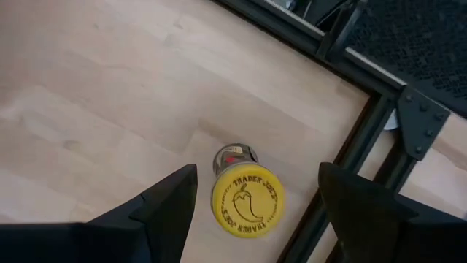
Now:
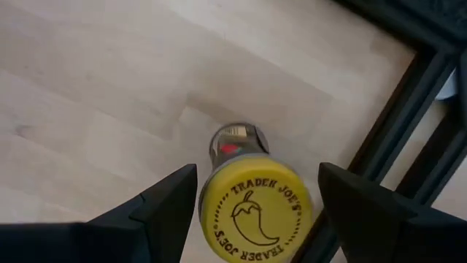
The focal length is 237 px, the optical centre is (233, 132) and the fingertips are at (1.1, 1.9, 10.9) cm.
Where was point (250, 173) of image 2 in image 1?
[245, 172]
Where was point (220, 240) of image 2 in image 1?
[225, 217]
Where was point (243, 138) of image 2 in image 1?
[240, 153]
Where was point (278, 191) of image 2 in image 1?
[262, 185]
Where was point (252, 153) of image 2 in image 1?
[246, 162]
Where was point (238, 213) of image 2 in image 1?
[237, 199]
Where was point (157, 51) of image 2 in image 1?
[177, 88]
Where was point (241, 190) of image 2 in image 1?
[239, 183]
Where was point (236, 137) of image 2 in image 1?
[235, 153]
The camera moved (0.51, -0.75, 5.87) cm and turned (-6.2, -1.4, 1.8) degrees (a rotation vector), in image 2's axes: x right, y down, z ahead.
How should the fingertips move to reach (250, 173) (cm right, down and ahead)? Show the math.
In image 1: (245, 172)
Lens distortion: small
With the camera's turn undone = (245, 172) rotated by (6.2, 1.4, -1.8) degrees = (251, 146)
Disparity in y = 146 − 173 = -27 px
Pixels from centre = 146 − 132 = 14 px
Depth = (focal length × move down − pixels from centre × move ahead) ÷ disparity = (237 × (-0.75) − 14 × 5.87) ÷ (-27) = (-177.75 − 82.18) ÷ (-27) = -259.93 ÷ (-27) = 9.6 cm
Right of the camera = (x − centre x) × depth ÷ focal length = (250 − 233) × 9.6 ÷ 237 = 0.7 cm
Down from the camera = (y − centre y) × depth ÷ focal length = (173 − 132) × 9.6 ÷ 237 = 1.7 cm
Offset = (right, down, depth) − fingertips = (0.7, 1.7, 9.6) − (1.1, 1.9, 10.9) = (-0.4, -0.2, -1.3) cm
Is that point where the fingertips would close? yes
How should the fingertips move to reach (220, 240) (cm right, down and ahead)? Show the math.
In image 1: (225, 217)
Lens distortion: small
With the camera's turn undone = (225, 217) rotated by (6.2, 1.4, -1.8) degrees = (233, 189)
Disparity in y = 189 − 240 = -51 px
Pixels from centre = 189 − 132 = 57 px
Depth = (focal length × move down − pixels from centre × move ahead) ÷ disparity = (237 × (-0.75) − 57 × 5.87) ÷ (-51) = (-177.75 − 334.59) ÷ (-51) = -512.34 ÷ (-51) = 10.0 cm
Right of the camera = (x − centre x) × depth ÷ focal length = (220 − 233) × 10.0 ÷ 237 = -0.5 cm
Down from the camera = (y − centre y) × depth ÷ focal length = (240 − 132) × 10.0 ÷ 237 = 4.6 cm
Offset = (right, down, depth) − fingertips = (-0.5, 4.6, 10.0) − (1.1, 1.9, 10.9) = (-1.6, 2.7, -0.9) cm
Is that point where the fingertips would close? no
